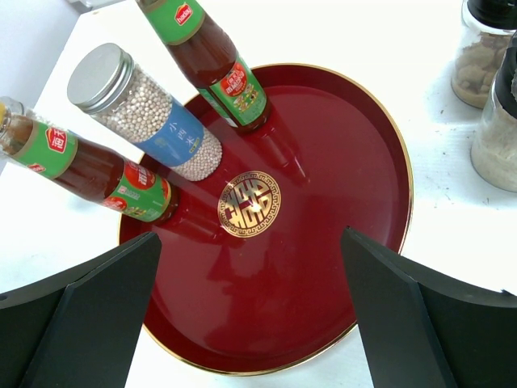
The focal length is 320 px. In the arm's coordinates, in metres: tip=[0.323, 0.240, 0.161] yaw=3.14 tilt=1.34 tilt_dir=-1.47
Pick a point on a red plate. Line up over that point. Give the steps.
Red plate: at (252, 305)
Going straight down, the gripper lands at: (326, 284)
Offset right in the picture ≈ -0.068 m
Offset up in the picture ≈ -0.012 m
Picture right, in the arm's axes = (cos(yaw), sin(yaw)) = (cos(3.14), sin(3.14)) = (-1.000, 0.002)
Picture up, in the arm's axes = (-sin(yaw), cos(yaw)) = (-0.002, -1.000)
Move = offset right * picture right + offset up * picture up = -0.068 * (-1.000, 0.002) + (-0.012) * (-0.002, -1.000) = (0.068, 0.012) m
Goal = tip + move = (0.323, 0.240) + (0.068, 0.012) = (0.391, 0.252) m
Distance to move = sqrt(0.068^2 + 0.012^2) = 0.069 m
Lined up before the move (within 0.02 m)? 0.069 >= 0.02, so no
